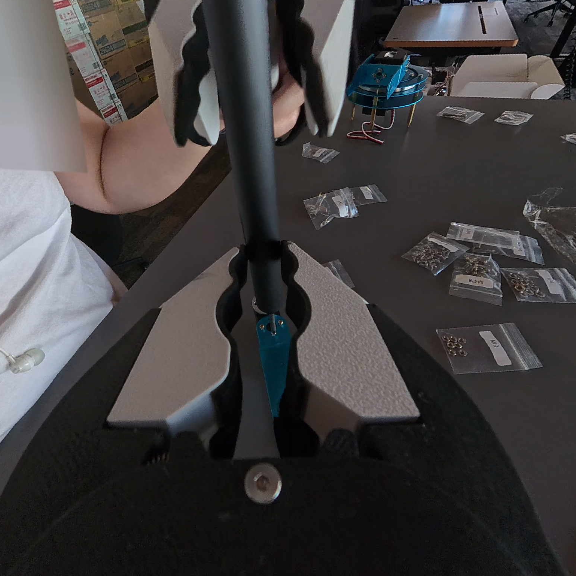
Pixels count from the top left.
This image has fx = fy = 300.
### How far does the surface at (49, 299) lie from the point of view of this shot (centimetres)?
24.2

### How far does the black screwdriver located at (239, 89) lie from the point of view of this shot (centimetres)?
8.2

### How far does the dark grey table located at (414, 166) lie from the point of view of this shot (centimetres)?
43.6

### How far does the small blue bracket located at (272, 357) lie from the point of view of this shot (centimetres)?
20.5

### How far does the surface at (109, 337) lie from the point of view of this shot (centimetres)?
27.7

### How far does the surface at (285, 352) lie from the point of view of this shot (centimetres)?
20.6

